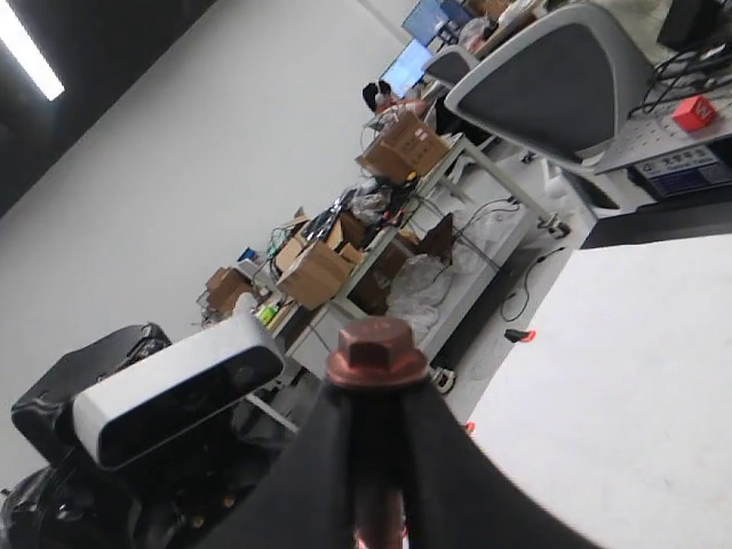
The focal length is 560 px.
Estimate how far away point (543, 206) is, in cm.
280.0
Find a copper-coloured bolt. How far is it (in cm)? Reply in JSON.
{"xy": [378, 355], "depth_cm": 10.2}
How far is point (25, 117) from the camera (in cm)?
342.9
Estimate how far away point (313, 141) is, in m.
3.94
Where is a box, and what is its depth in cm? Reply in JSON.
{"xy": [313, 279], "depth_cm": 225.1}
